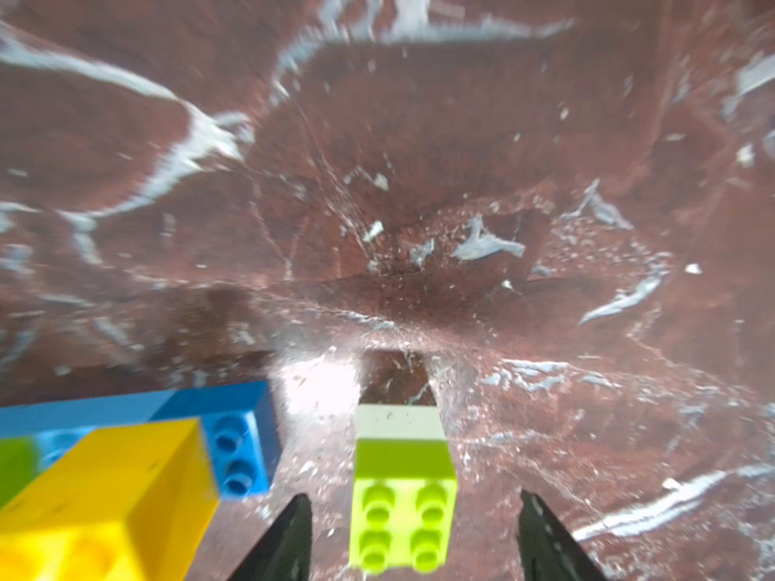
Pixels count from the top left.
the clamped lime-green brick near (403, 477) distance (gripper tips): 13 mm
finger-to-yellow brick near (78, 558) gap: 76 mm
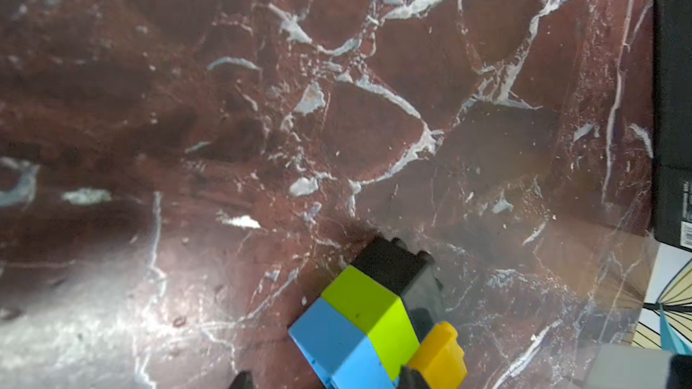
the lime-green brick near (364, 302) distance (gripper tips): 65 mm
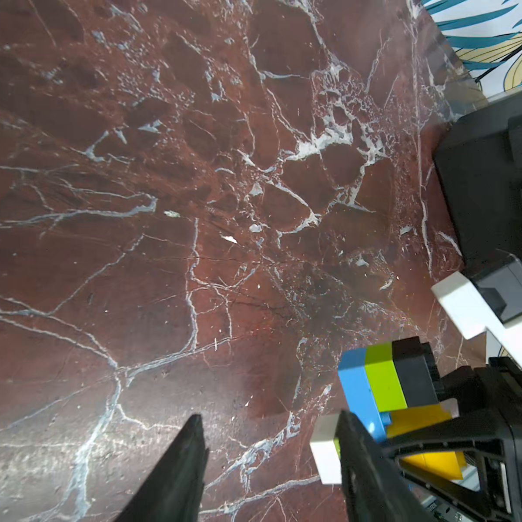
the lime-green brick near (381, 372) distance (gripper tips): 126 mm
